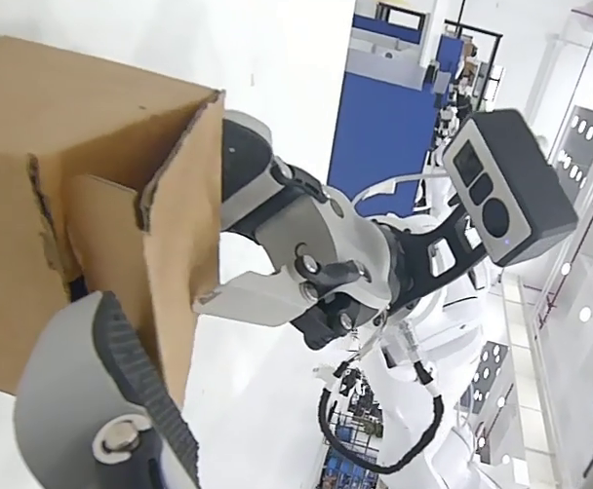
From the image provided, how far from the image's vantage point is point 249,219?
24.2 cm

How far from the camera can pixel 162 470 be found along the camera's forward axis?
0.076 m

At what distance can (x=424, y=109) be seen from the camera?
44.38 inches

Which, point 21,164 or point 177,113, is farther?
point 177,113

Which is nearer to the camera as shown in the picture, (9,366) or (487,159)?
(9,366)

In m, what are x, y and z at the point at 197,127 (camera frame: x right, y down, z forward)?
(-0.029, -0.035, 0.152)

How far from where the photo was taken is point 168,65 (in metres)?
0.286

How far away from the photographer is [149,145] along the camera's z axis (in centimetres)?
14.4

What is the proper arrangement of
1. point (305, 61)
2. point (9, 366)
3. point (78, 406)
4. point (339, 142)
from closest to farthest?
1. point (78, 406)
2. point (9, 366)
3. point (305, 61)
4. point (339, 142)

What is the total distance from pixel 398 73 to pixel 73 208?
1.293m

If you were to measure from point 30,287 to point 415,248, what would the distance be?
206mm

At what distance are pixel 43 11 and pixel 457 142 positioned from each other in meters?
0.174

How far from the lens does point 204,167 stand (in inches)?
6.50

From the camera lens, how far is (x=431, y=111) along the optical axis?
1.140m

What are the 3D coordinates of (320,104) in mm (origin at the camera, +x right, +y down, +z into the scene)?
(30, -165, 584)

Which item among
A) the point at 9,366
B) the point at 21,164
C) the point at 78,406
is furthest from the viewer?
the point at 9,366

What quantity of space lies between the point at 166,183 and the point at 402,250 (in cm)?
18.1

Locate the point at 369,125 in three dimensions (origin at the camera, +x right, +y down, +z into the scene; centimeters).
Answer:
(18.1, -29.5, 118.9)

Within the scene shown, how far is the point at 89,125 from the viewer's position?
0.131 metres

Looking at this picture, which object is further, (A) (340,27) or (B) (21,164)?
(A) (340,27)

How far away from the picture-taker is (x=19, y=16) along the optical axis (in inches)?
7.55

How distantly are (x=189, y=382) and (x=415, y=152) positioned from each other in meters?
0.918

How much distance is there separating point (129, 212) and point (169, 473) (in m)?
0.067
